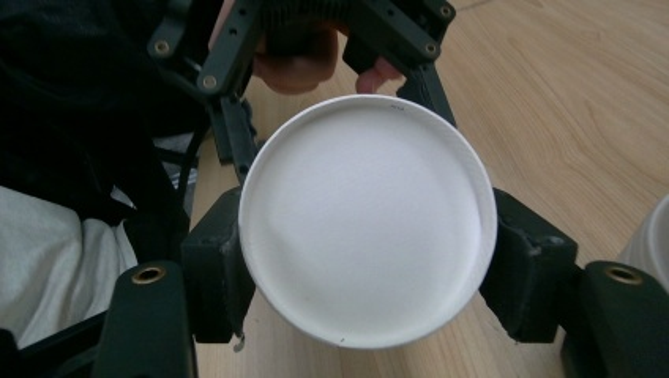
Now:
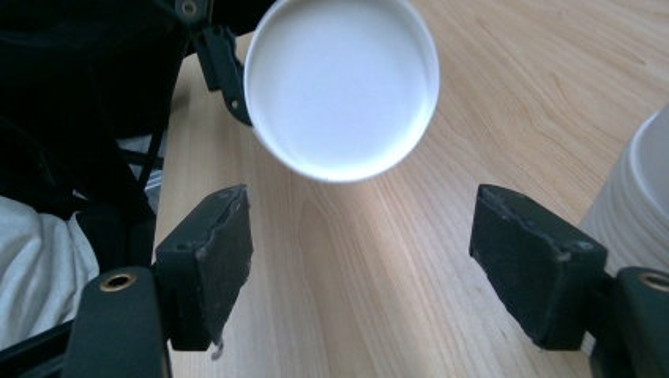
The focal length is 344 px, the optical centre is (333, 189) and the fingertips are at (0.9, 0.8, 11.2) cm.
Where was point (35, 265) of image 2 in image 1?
[79, 271]
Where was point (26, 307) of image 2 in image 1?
[70, 314]
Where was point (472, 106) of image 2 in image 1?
[499, 134]
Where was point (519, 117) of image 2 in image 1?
[548, 148]
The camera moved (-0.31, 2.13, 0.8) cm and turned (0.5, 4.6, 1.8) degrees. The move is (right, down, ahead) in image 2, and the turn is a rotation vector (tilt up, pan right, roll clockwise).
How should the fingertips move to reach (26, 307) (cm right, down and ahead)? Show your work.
Same point in image 1: (70, 314)
Lens distortion: small
Corrected for the turn = (70, 314) rotated by (-0.5, -4.6, -1.8) degrees = (27, 335)
Parallax in y = 335 - 307 = 28 px
Pixels from centre = 335 - 189 = 146 px
Depth = (focal length * move down - pixels from centre * move ahead) / parallax = (344 * 2.13 - 146 * 0.8) / 28 = (732.72 - 116.8) / 28 = 615.92 / 28 = 22.0 cm
Right of the camera ~ -19.8 cm
Down from the camera ~ 7.6 cm
From the fingertips = (right, down, depth) - fingertips = (-19.8, 7.6, 22.0) - (0.9, 0.8, 11.2) = (-20.7, 6.8, 10.8) cm
If I closed now, would that point be between the fingertips? no
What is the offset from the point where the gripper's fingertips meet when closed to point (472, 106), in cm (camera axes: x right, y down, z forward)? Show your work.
Same point in image 1: (499, 134)
Lens distortion: small
Corrected for the turn = (499, 134) rotated by (-0.5, -4.6, -1.8) degrees = (464, 134)
Parallax in y = 134 - 106 = 28 px
Pixels from centre = 134 - 189 = -55 px
Depth = (focal length * move down - pixels from centre * move ahead) / parallax = (344 * 2.13 - (-55) * 0.8) / 28 = (732.72 - (-44)) / 28 = 776.72 / 28 = 27.7 cm
Right of the camera ~ 11.4 cm
Down from the camera ~ -6.8 cm
From the fingertips = (right, down, depth) - fingertips = (11.4, -6.8, 27.7) - (0.9, 0.8, 11.2) = (10.5, -7.6, 16.5) cm
If I closed now, would that point be between the fingertips? no
